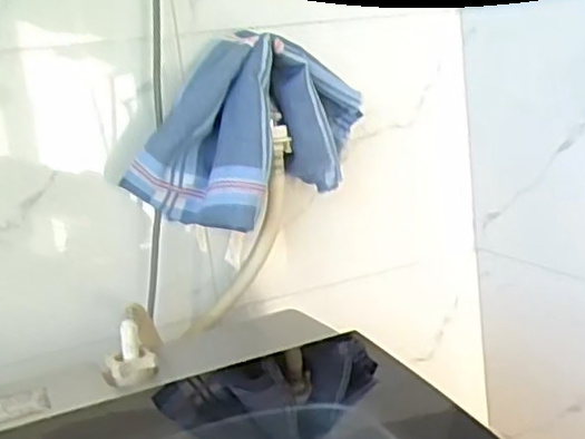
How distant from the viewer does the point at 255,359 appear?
2.291ft

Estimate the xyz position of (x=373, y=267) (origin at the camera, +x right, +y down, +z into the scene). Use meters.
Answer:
(0.102, 0.061, 0.891)

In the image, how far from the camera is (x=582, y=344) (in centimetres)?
77.6

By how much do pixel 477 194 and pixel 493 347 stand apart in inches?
8.05

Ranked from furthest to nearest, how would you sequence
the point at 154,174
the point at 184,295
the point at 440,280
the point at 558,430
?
1. the point at 440,280
2. the point at 558,430
3. the point at 184,295
4. the point at 154,174

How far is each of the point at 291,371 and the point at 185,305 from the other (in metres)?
0.13

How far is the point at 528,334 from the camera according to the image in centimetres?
85.7

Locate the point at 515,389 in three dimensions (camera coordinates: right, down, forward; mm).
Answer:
(287, 219, 911)

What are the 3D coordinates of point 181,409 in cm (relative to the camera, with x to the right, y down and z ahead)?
(-11.5, 19.5, 74.1)

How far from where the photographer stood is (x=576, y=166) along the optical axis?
73.9 centimetres

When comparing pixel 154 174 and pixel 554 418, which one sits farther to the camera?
pixel 554 418

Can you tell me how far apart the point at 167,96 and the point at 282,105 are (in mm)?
118

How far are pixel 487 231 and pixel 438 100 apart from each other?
17.5 centimetres

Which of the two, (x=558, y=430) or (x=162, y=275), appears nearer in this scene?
(x=162, y=275)

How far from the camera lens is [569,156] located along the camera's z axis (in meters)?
0.75

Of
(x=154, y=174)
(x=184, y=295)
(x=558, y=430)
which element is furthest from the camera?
(x=558, y=430)

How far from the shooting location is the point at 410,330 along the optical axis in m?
0.92

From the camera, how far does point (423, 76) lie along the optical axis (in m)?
0.88

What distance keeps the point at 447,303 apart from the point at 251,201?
38.9 cm

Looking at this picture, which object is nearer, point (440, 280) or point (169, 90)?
point (169, 90)

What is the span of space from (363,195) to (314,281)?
12.0 cm

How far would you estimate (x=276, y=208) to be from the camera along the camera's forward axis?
717 mm

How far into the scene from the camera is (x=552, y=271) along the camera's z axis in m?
0.79
